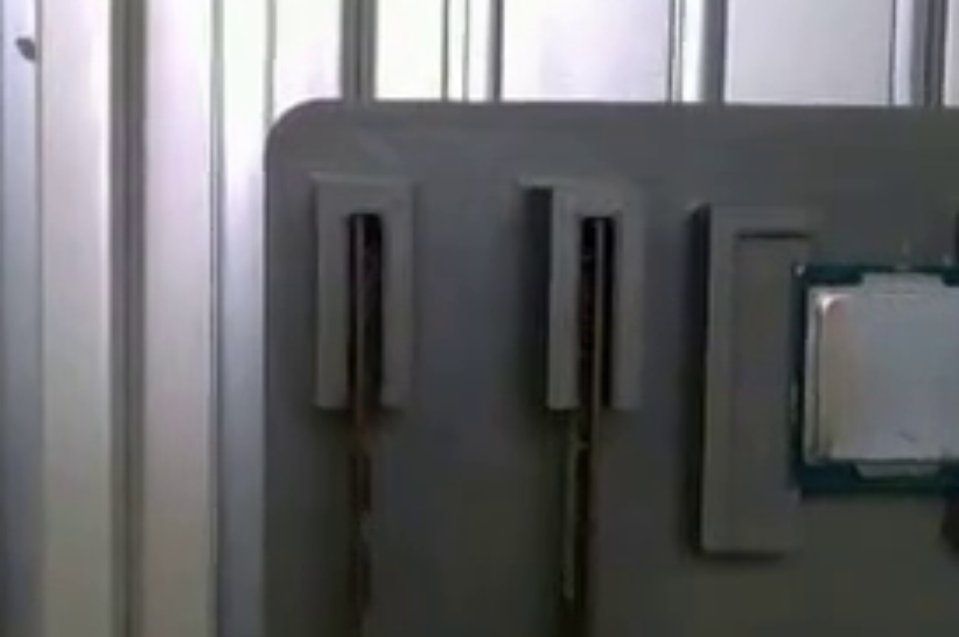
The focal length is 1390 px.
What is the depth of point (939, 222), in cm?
23.5
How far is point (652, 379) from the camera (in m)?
0.235
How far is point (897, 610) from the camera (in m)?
0.242
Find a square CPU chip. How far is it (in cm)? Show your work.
Position in the image: (897, 348)
Opposite edges: (896, 489), (901, 269)
Size in pixels = √((901 − 896)² + (489 − 269)²) = 220 px
Actual size ≈ 3.7 cm
Depth = focal length × actual size / size in pixels = 1390 × 3.7 / 220 = 23.4 cm
